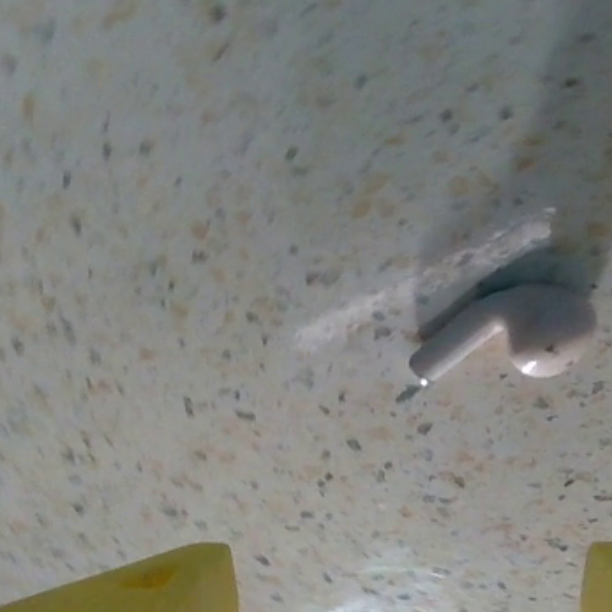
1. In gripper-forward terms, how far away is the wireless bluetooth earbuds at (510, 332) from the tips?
3.2 centimeters or so.
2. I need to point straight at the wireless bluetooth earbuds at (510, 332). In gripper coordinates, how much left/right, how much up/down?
Go 1.7 centimeters right and 2.1 centimeters up.
